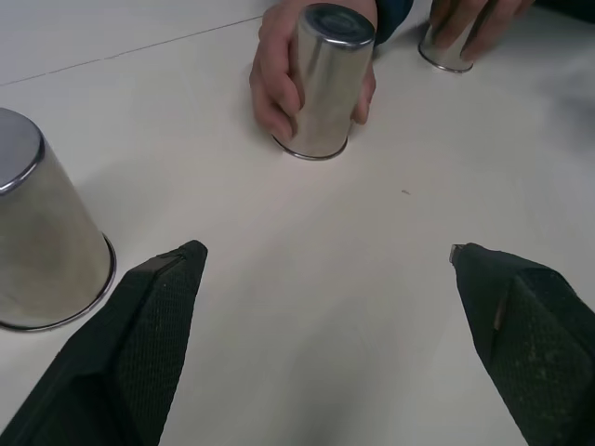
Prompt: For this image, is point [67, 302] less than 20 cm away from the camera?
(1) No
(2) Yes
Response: (2) Yes

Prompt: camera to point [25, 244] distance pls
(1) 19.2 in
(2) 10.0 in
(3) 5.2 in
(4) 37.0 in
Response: (3) 5.2 in

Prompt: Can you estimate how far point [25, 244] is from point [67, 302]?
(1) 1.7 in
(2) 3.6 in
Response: (1) 1.7 in

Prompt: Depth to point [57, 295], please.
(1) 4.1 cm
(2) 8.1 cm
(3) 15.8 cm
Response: (3) 15.8 cm

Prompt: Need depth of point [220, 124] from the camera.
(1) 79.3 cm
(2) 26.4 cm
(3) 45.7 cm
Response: (2) 26.4 cm

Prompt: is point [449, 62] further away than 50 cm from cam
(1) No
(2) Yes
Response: (1) No

